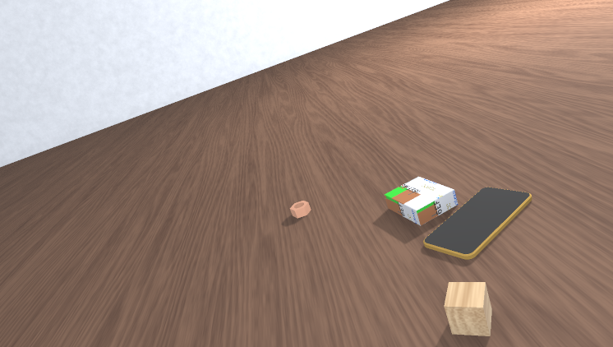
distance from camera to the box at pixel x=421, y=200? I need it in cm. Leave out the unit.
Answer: 64.0
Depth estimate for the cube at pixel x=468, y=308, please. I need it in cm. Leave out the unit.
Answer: 40.8
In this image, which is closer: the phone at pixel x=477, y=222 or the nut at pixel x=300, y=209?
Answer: phone
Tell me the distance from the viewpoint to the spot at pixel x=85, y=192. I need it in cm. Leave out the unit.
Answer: 160.1
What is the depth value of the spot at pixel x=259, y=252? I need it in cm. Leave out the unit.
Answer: 72.3
